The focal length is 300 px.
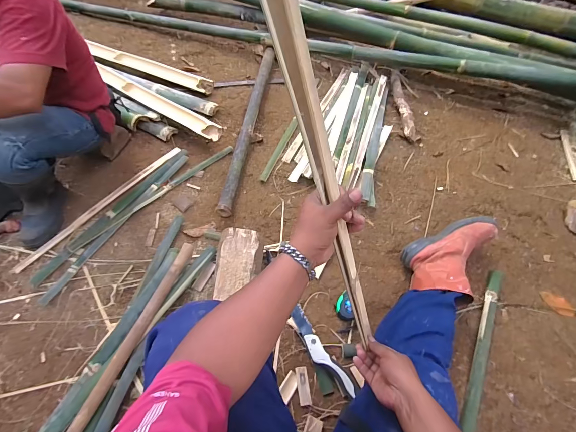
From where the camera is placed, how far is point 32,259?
1.010m

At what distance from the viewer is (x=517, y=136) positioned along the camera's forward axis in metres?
1.346

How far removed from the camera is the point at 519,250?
1.002 meters

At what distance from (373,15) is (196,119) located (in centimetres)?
118.1

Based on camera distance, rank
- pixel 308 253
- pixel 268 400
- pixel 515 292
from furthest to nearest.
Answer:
pixel 515 292 > pixel 268 400 > pixel 308 253

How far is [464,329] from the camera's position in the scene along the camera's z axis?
2.838ft

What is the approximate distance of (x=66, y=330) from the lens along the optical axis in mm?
884

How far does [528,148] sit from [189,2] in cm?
193.5

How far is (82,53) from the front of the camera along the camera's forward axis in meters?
0.916

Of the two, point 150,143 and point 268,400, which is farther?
point 150,143

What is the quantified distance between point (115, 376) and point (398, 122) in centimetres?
137.7

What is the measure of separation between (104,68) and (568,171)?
6.820ft

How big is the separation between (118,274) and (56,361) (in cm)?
27.1

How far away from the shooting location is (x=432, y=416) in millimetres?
437

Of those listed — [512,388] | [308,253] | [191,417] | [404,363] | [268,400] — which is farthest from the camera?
[512,388]

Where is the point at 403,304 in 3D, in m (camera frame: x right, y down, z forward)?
(0.301, 0.232, 0.779)

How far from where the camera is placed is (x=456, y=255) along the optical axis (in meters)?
0.855

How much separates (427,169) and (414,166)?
0.163 feet

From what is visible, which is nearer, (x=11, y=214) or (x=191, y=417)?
(x=191, y=417)

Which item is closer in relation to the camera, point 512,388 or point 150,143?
point 512,388

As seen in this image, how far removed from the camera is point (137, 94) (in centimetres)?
136.3

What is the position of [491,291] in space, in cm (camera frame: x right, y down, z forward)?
(62.2, 23.1, 90.7)

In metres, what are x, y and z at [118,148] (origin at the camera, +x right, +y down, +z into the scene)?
(-0.678, -0.268, 1.229)
